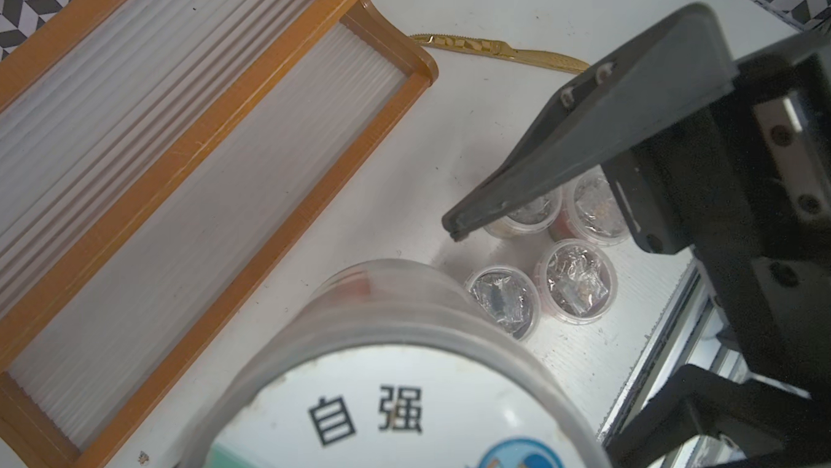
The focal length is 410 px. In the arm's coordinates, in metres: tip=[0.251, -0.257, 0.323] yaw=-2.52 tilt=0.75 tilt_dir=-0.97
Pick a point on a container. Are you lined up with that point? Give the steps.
Container: at (577, 270)
Going straight down, the gripper lands at: (366, 380)
Offset right in the picture ≈ 0.183 m
Offset up in the picture ≈ 0.088 m
Picture right, in the arm's axes = (cos(yaw), sin(yaw)) = (cos(-2.52), sin(-2.52)) = (-0.813, -0.582)
Picture up, in the arm's axes = (-sin(yaw), cos(yaw)) = (0.582, -0.813)
Move = offset right × picture right + offset up × picture up = 0.183 × (-0.813, -0.582) + 0.088 × (0.582, -0.813) = (-0.098, -0.178) m
Goal = tip + move = (0.251, -0.257) + (-0.098, -0.178) = (0.153, -0.435) m
Length of the move = √((-0.098)² + (-0.178)²) = 0.203 m
Lined up (within 0.02 m)? 0.203 ≥ 0.02, so no
